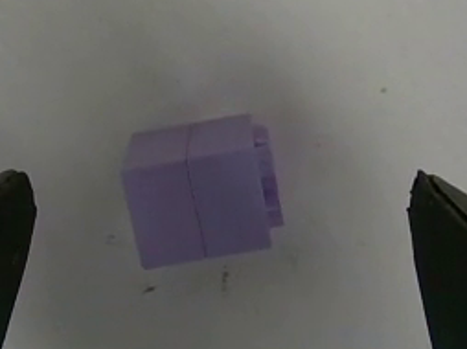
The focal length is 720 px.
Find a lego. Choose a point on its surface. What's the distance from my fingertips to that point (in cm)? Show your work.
Where the fingertips would meet: pixel (220, 188), depth ≈ 14.9 cm
Lego: pixel (199, 180), depth ≈ 20.0 cm
Ahead = object depth − fingertip depth = 20.0 − 14.9 = 5.1 cm
Right of the fingertips ≈ -0.8 cm
Down from the fingertips ≈ 0.4 cm
Distance = √(ahead² + right² + down²) = √(5.1² + (-0.8)² + 0.4²) = 5.2 cm
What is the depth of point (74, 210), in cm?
23.6
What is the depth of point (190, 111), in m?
0.227
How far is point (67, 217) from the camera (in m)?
0.237
